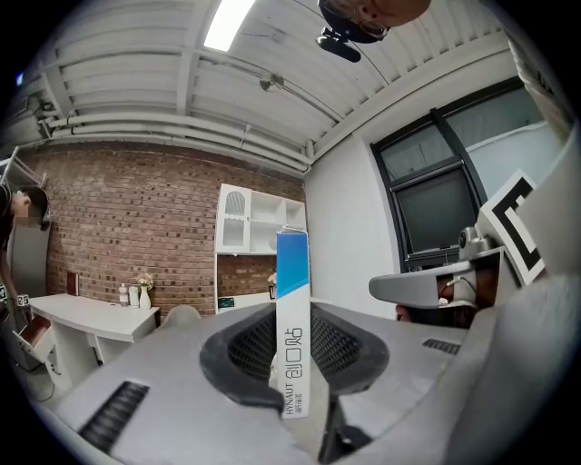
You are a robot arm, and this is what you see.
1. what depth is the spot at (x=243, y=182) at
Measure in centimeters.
Approx. 170.5 cm
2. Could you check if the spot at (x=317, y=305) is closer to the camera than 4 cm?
Nope
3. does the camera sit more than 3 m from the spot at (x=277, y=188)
Nope
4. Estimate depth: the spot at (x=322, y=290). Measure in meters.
Approx. 1.729 m
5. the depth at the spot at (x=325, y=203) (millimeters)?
Approx. 1882 mm
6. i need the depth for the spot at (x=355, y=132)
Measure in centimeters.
Approx. 148.3 cm
